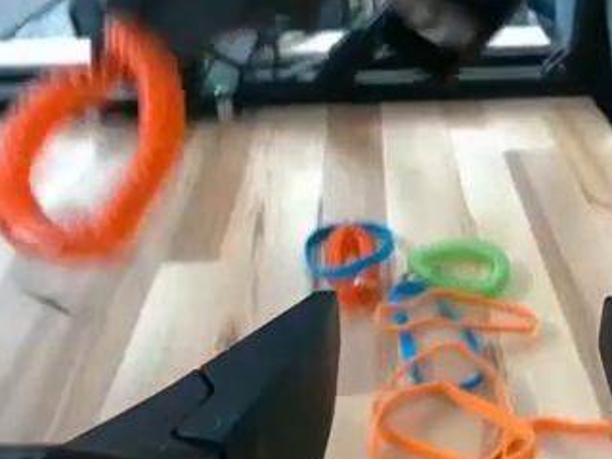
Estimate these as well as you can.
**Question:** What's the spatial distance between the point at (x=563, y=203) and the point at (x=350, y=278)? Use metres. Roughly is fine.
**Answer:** 0.16 meters

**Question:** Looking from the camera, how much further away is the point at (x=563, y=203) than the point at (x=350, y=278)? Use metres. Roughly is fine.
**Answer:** 0.05 meters

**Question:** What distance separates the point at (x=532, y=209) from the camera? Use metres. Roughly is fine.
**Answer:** 0.38 meters

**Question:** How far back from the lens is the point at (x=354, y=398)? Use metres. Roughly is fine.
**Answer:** 0.28 meters

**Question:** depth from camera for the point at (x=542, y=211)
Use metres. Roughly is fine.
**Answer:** 0.38 meters

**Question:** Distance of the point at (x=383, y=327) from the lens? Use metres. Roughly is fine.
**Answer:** 0.31 meters

